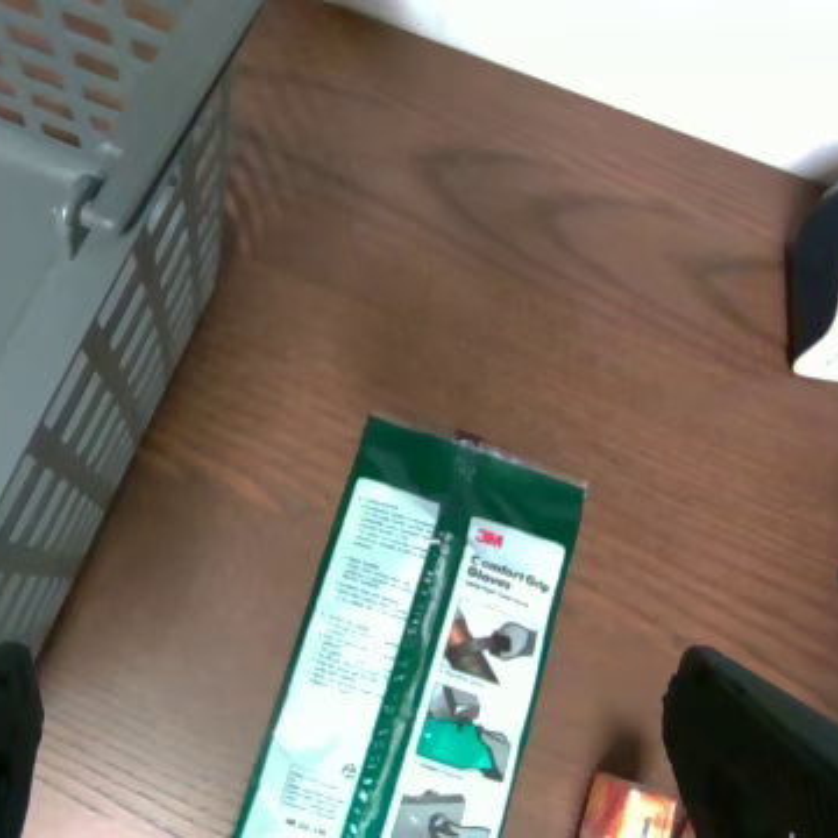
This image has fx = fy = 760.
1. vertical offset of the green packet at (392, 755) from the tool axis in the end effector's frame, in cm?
Down by 26.5cm
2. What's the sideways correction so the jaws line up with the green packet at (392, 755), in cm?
Right by 2.4cm
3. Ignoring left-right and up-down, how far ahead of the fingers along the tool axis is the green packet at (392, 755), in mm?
211mm
